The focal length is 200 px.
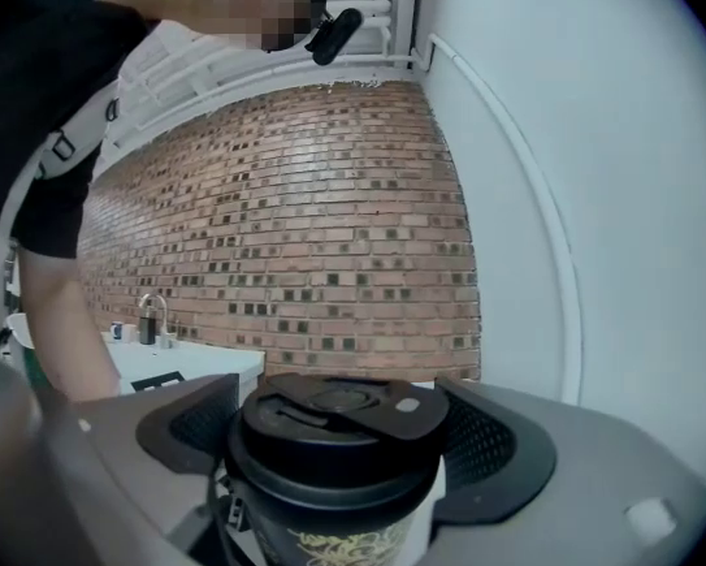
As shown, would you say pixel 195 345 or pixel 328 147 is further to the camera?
pixel 328 147

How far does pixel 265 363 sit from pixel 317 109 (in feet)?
4.396

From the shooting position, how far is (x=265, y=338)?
27.70 inches

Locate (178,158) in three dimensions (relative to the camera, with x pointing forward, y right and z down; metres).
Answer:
(0.904, -1.158, -0.863)

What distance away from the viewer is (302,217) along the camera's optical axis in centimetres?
78.2

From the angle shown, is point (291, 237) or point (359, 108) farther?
point (359, 108)

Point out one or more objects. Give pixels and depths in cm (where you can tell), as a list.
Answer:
- brick wall (300, 215): 78.4 cm
- black lid (334, 431)

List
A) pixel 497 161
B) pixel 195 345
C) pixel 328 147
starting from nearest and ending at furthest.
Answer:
pixel 497 161
pixel 195 345
pixel 328 147

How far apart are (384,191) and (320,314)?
56.7 centimetres

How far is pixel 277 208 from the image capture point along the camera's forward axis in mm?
794

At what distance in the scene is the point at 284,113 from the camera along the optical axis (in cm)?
91.2

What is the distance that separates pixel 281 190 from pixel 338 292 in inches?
21.03

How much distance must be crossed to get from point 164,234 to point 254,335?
32.37 inches

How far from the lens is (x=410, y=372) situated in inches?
26.41

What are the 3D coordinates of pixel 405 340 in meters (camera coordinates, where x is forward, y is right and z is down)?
(0.691, 0.189, 0.205)

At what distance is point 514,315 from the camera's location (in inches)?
20.11

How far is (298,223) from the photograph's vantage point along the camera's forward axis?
2.554 ft

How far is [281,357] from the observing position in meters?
0.691
